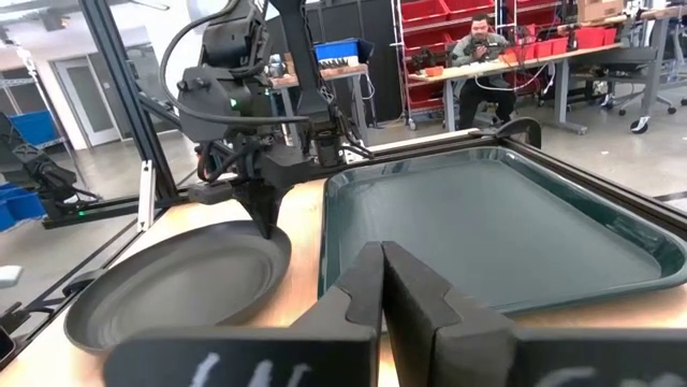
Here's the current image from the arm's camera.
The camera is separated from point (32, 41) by 11.7 ft.
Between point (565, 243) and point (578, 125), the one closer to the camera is point (565, 243).
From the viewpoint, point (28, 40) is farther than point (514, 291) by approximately 10.6 ft.
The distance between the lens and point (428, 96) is 10.5 ft.
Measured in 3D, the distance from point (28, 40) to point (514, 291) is 16.4 ft.
